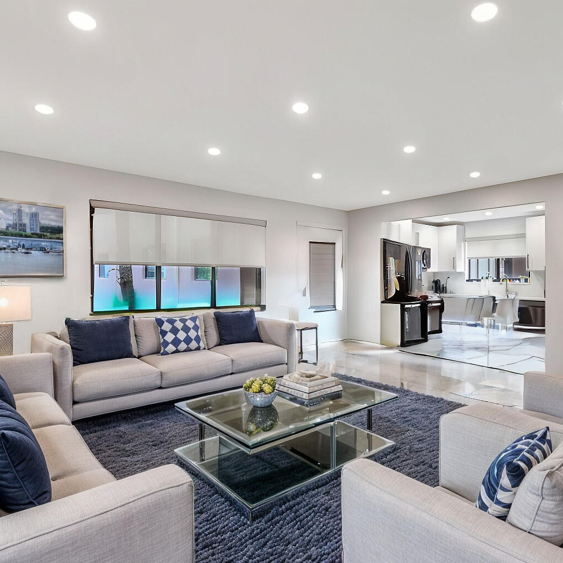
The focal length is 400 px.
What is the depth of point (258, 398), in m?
2.699
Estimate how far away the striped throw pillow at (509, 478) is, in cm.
115.5
